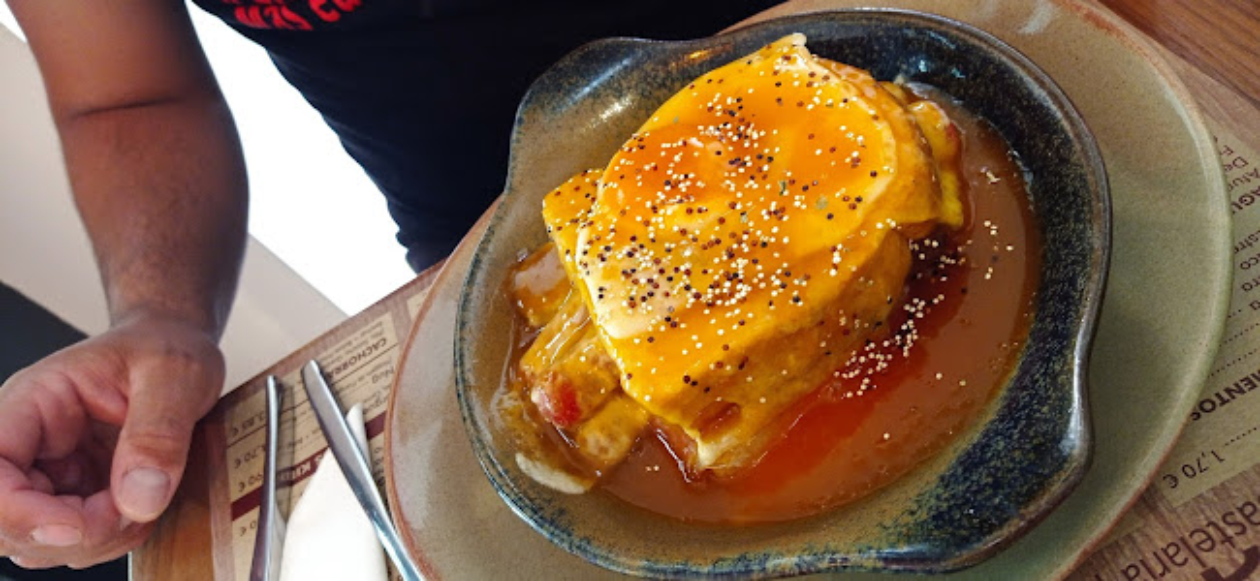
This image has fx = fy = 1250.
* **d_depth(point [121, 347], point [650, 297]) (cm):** 13.4
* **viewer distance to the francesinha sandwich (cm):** 32.4
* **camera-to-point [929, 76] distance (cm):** 36.5
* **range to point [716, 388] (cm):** 32.1
